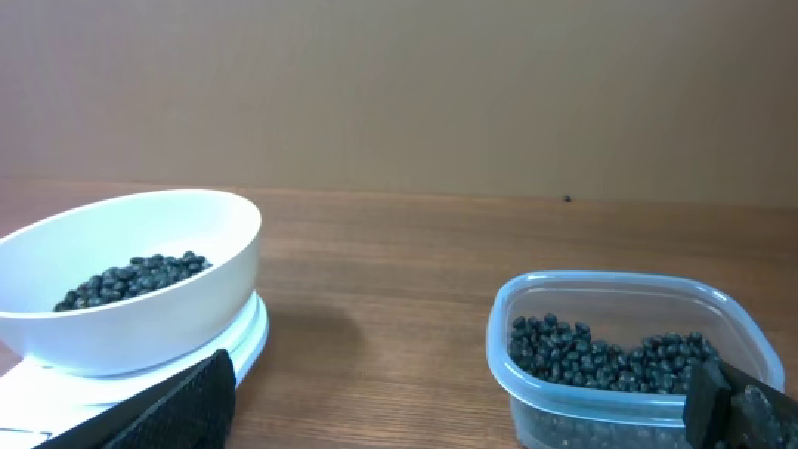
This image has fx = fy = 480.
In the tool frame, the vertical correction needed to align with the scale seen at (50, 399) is 6 in down.
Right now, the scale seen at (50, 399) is 13 in from the gripper tips.
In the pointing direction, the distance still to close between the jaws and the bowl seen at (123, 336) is 5 in.
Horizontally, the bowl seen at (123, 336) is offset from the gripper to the left.
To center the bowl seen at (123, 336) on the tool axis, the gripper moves 8 in left and 4 in down.
